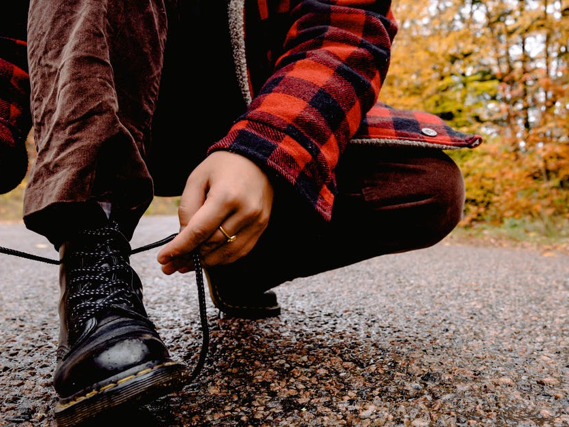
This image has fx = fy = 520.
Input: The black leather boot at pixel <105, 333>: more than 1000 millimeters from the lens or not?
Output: No
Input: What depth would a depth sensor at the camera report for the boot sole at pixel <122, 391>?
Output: It's roughly 458 millimeters from the lens.
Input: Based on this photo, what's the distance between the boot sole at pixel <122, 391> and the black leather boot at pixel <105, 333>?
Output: They're about 65 millimeters apart.
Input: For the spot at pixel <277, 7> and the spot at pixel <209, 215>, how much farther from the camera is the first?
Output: The spot at pixel <277, 7> sits 248 millimeters further back.
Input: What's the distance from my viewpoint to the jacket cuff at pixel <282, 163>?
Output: 531 millimeters, roughly.
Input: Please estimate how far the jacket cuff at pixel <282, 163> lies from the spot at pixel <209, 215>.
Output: About 104 millimeters apart.
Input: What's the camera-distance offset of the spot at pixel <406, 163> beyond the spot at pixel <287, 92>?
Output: Roughly 161 millimeters.
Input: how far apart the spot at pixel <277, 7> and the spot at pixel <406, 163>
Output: Somewhere around 280 millimeters.
